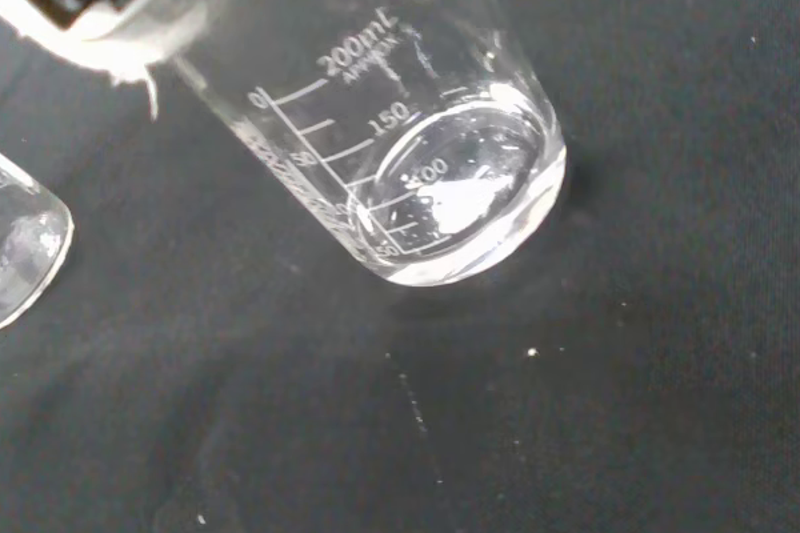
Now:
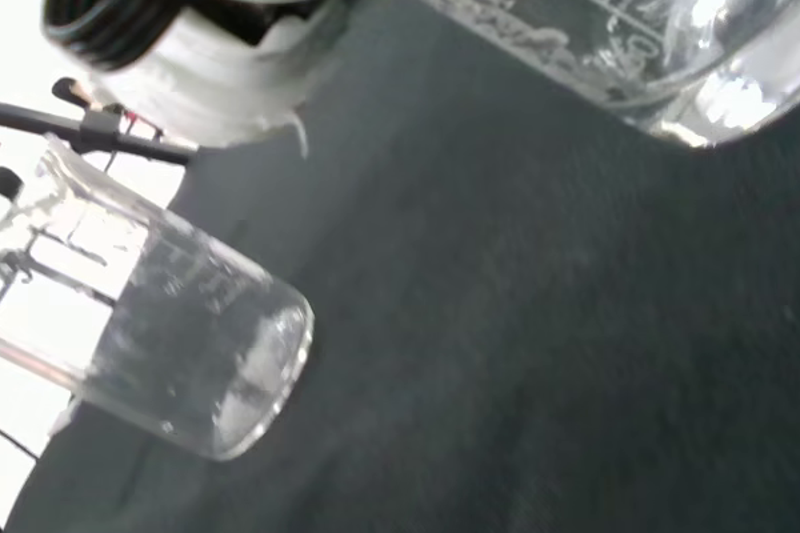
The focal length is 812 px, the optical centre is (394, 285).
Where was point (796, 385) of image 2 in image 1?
[379, 402]
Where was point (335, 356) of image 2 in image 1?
[90, 272]
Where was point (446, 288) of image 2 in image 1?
[193, 248]
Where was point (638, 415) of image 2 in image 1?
[295, 394]
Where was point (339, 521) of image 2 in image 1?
[75, 414]
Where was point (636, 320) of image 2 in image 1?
[312, 328]
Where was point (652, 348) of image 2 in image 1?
[316, 352]
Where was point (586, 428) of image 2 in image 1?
[264, 393]
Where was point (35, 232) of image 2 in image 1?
out of view
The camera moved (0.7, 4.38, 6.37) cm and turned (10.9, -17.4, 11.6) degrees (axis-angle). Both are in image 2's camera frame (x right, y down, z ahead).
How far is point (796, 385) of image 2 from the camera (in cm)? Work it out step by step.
In image 1: (379, 402)
Lens distortion: small
Corrected for the turn = (379, 402) rotated by (-10.9, 17.4, -11.6) degrees = (680, 550)
Shift in y = 550 - 385 = 165 px
Pixels from centre = 550 - 285 = 265 px
Depth = (focal length * move down - pixels from centre * move ahead) / shift = (812 * 4.38 - 265 * 6.37) / 165 = (3556.56 - 1688.05) / 165 = 1868.51 / 165 = 11.3 cm
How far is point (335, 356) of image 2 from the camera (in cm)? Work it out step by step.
In image 1: (90, 272)
Lens distortion: small
Corrected for the turn = (90, 272) rotated by (-10.9, 17.4, -11.6) degrees = (364, 459)
Shift in y = 459 - 356 = 103 px
Pixels from centre = 459 - 285 = 174 px
Depth = (focal length * move down - pixels from centre * move ahead) / shift = (812 * 4.38 - 174 * 6.37) / 103 = (3556.56 - 1108.38) / 103 = 2448.18 / 103 = 23.8 cm
